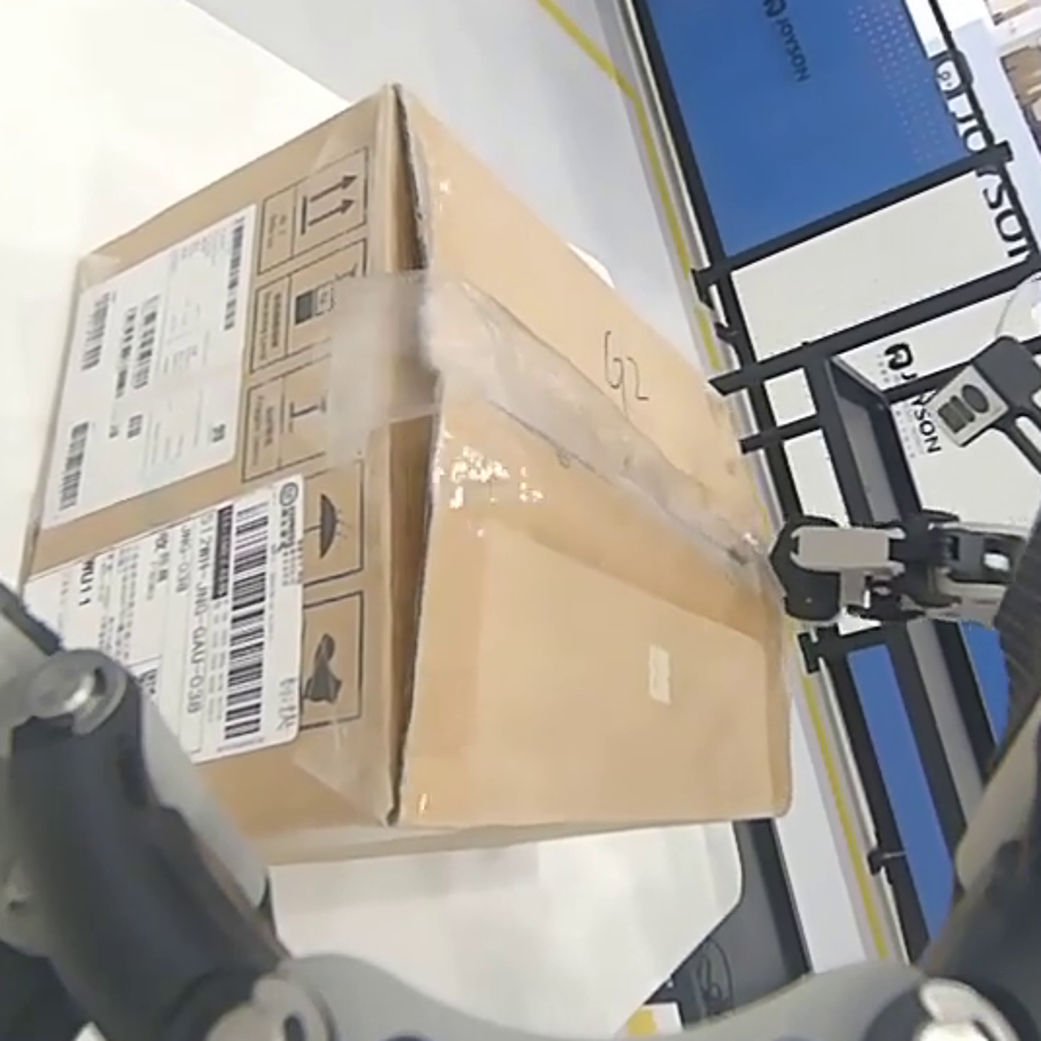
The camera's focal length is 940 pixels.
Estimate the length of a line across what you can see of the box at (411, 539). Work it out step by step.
Actual size ≈ 31.3 cm
Edges: (123, 237), (682, 822)
Size in the image = √((682 − 123)² + (822 − 237)²) = 809 px
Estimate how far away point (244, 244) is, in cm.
32.7
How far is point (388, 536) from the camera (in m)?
0.25
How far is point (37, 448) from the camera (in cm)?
34.0
